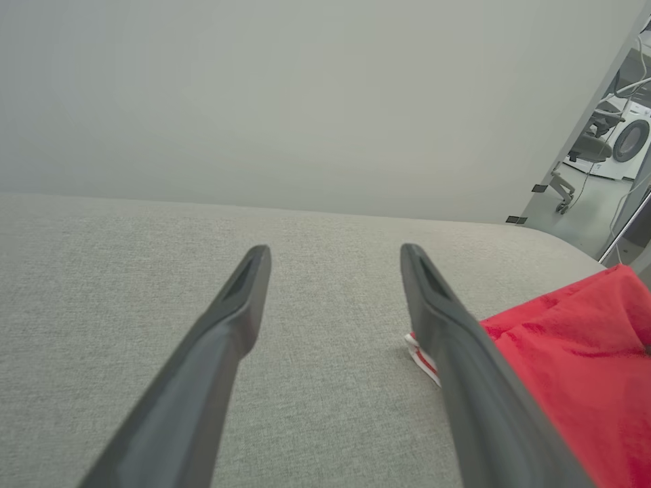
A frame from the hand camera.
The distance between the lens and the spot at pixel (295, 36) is 510 millimeters.
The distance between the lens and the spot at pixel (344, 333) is 263 millimeters.
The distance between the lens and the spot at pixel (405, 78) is 585 millimeters.
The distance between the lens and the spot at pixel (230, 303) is 82 millimeters.
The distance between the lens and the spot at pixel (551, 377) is 245 millimeters.
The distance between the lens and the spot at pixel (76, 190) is 574 millimeters.
